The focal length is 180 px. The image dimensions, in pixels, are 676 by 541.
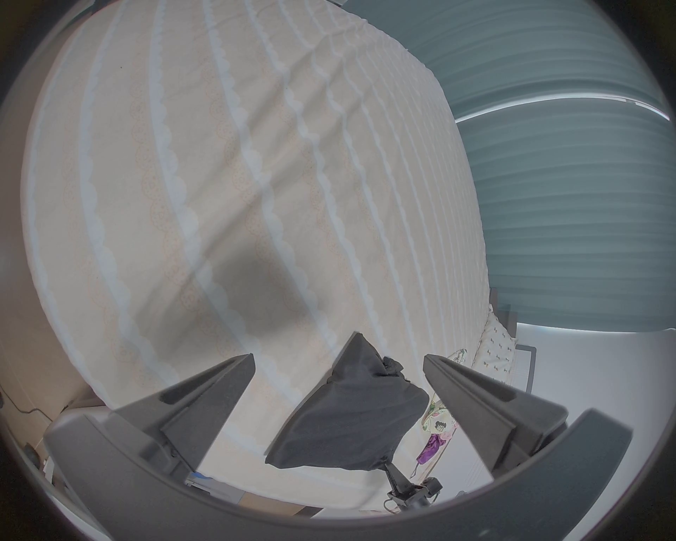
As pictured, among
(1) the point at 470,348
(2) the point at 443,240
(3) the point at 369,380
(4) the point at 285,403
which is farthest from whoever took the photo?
(1) the point at 470,348

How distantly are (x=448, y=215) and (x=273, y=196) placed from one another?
51.1cm

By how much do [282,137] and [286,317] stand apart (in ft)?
0.641

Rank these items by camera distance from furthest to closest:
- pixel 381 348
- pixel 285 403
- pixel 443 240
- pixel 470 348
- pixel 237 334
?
pixel 470 348
pixel 443 240
pixel 381 348
pixel 285 403
pixel 237 334

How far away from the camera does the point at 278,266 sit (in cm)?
17.6

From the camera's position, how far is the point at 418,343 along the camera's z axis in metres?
0.369

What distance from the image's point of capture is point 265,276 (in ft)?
0.549

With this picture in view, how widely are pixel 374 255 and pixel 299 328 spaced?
14.8 centimetres

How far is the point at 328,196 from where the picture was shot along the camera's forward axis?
211 mm

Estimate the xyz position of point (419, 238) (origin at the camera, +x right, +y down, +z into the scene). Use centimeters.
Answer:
(16.8, -6.6, 35.6)

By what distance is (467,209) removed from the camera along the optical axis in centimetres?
67.4

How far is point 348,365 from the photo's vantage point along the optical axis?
8.59 inches

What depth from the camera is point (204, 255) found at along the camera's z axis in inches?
5.20

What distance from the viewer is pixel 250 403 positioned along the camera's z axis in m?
0.152

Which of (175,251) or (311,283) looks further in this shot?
(311,283)

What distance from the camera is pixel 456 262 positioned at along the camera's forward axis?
0.535 m

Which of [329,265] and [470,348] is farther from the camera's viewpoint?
[470,348]

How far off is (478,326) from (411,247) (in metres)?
0.964

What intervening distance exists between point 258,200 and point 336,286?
0.424ft

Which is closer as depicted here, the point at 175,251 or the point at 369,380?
the point at 175,251

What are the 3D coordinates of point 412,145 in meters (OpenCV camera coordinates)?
(0.174, -0.290, 0.354)

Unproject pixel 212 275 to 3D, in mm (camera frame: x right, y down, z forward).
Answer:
(-106, 4, 137)

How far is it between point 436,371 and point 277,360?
155 mm
